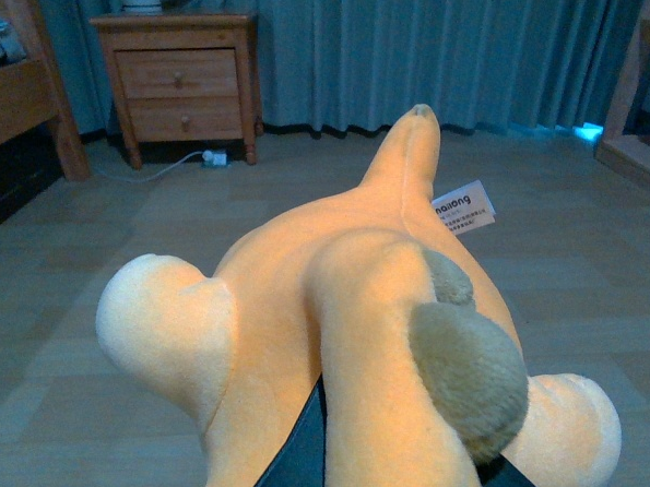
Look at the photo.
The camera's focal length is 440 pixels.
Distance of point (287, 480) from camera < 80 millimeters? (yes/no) Yes.
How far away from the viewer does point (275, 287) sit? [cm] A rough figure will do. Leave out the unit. 13
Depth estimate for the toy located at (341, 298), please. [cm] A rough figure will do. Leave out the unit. 8
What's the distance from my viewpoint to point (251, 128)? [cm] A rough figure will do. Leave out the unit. 157
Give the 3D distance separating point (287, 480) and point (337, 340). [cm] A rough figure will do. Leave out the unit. 2
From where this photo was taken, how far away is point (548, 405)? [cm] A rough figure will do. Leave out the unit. 14
